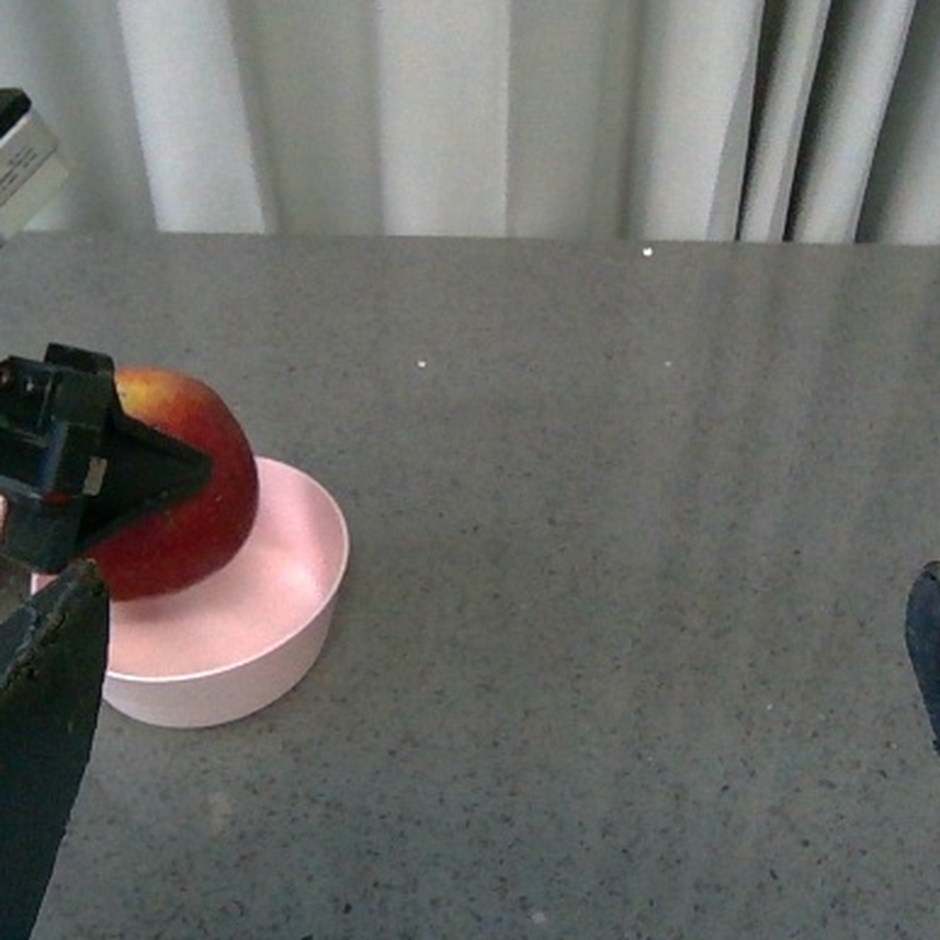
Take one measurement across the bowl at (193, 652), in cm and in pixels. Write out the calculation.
True size: about 11.1 cm
Edge pixels: (132, 717), (338, 511)
Size in the image = sqrt((338 - 132)^2 + (717 - 511)^2) = 291 px
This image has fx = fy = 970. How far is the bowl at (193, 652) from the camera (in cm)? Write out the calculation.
Depth = focal length * true size / size in the image = 970 * 11.1 / 291 = 37.0 cm
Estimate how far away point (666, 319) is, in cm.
62.8
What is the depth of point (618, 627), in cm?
40.5
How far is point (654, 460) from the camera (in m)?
0.50
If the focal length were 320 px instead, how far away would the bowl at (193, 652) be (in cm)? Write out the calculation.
Depth = focal length * true size / size in the image = 320 * 11.1 / 291 = 12.2 cm
